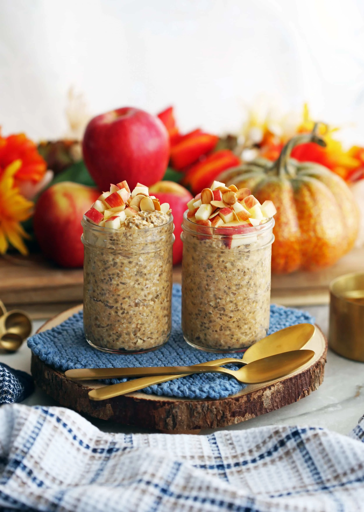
<question>the yellow-red apple @ 125,147 how wide
Report lengths in inches. Tell me briefly.</question>
<answer>Close to 3.1 inches.</answer>
<question>What's the overall length of the blue knitted trivet @ 171,354? Report lengths in inches. Tell me briefly.</question>
<answer>I'd put the blue knitted trivet @ 171,354 at 8.1 inches.</answer>
<question>What is the maximum extent of the gold spoon @ 251,354? Report lengths in inches. Tell me briefly.</question>
<answer>My estimate is 7.2 inches.</answer>
<question>I'd like the distance from the camera to the yellow-red apple @ 125,147. Report lengths in inches. Tell me briefly.</question>
<answer>Looks like 31.7 inches.</answer>
